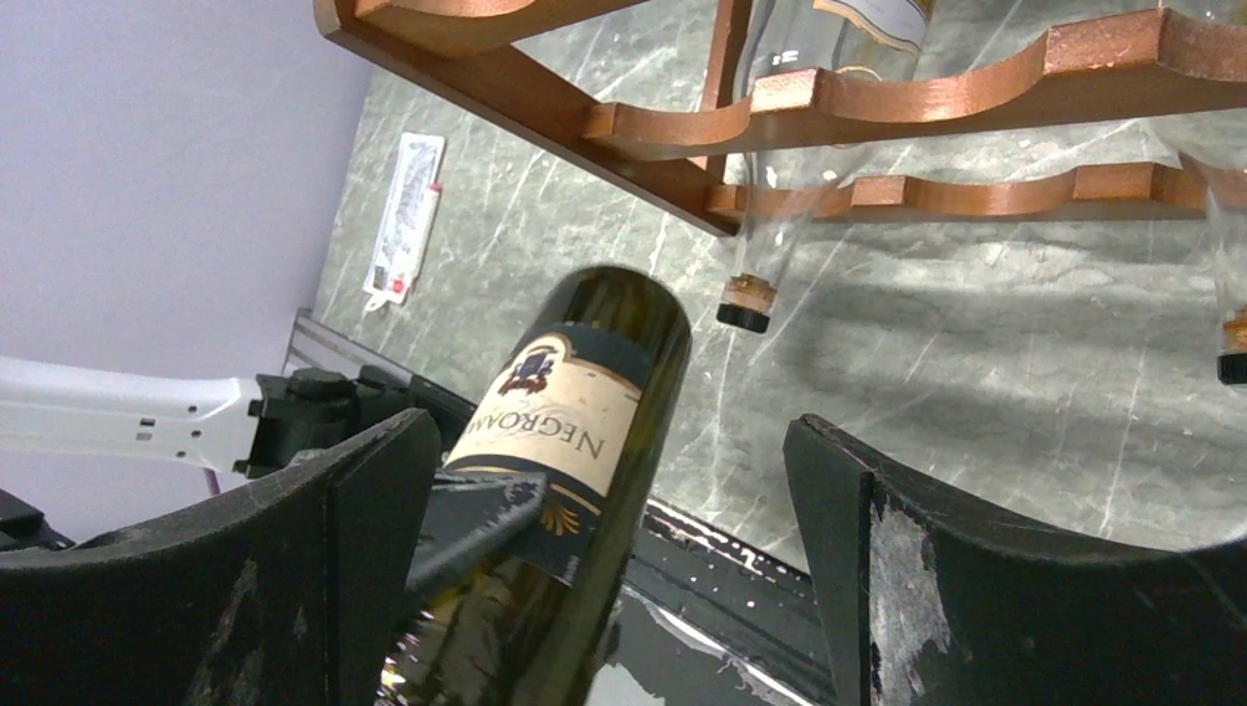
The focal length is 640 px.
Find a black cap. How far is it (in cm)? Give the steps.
Pixel: (734, 315)
Endpoints: (717, 310), (767, 325)
Size in the image = √((767 − 717)² + (325 − 310)²) = 52 px
True size ≈ 2.8 cm
Depth = focal length × true size ÷ size in the image = 640 × 2.8 ÷ 52 = 34.5 cm
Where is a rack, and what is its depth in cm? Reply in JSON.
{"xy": [1135, 65], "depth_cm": 16.9}
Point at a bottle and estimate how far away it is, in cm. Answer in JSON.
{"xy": [505, 646], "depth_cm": 17.1}
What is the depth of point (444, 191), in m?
0.63
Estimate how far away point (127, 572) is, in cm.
6.0
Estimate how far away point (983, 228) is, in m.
0.32
